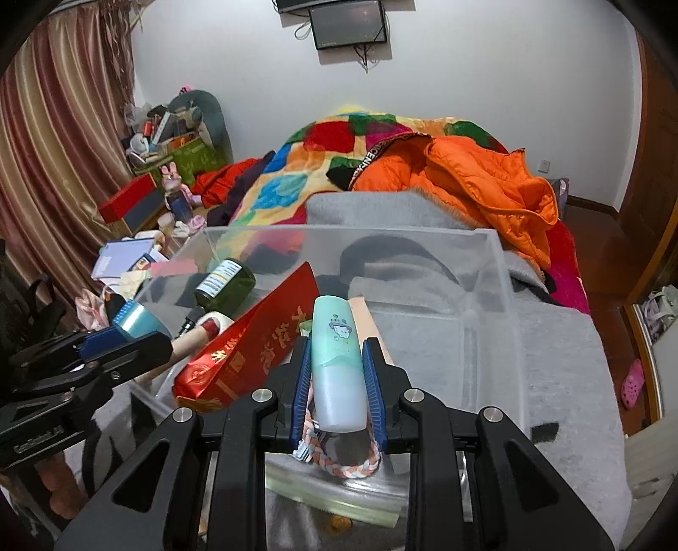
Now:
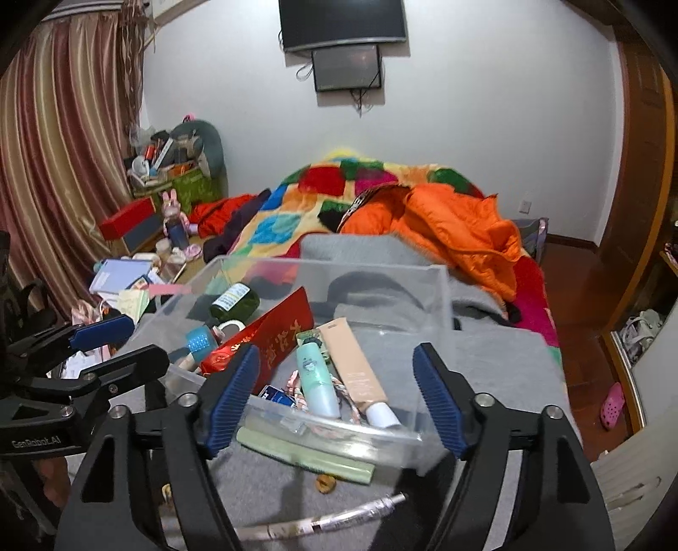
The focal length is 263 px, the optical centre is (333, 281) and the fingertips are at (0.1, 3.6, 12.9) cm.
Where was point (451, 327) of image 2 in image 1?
[511, 310]
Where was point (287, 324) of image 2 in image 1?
[287, 313]
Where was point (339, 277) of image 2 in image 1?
[354, 243]
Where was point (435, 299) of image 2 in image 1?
[479, 270]
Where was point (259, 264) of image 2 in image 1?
[260, 233]
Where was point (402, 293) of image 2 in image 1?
[431, 261]
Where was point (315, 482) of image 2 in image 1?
[325, 524]
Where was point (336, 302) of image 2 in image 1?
[350, 276]
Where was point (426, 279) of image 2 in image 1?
[463, 244]
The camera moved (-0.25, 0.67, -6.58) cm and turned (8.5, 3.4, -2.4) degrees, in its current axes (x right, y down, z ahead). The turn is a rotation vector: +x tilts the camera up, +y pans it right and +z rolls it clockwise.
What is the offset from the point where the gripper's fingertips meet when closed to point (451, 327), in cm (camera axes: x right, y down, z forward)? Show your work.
In image 1: (511, 310)
Lens distortion: too large to triangulate
Depth ≈ 16.2 cm
Right of the camera ≈ 7.9 cm
Down from the camera ≈ 3.1 cm
From the fingertips = (right, down, depth) - fingertips = (7.9, 3.1, 16.2) - (0.1, 3.6, 12.9) = (7.8, -0.5, 3.3) cm
Would closing now pinch that exact spot? no
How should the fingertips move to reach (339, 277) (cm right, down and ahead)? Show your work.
In image 1: (354, 243)
Lens distortion: small
Without the rotation = (354, 243) rotated by (-8.5, -3.4, 2.4) degrees = (339, 283)
Parallax in y = 283 - 277 = 6 px, too small to triangulate
Depth ≈ 25.8 cm
Right of the camera = (x - centre x) · depth / focal length = (339 - 333) · 25.8 / 263 = 0.6 cm
Down from the camera = (y - centre y) · depth / focal length = (277 - 281) · 25.8 / 263 = -0.4 cm
From the fingertips = (right, down, depth) - fingertips = (0.6, -0.4, 25.8) - (0.1, 3.6, 12.9) = (0.5, -4.0, 12.9) cm
Would closing now pinch that exact spot? no
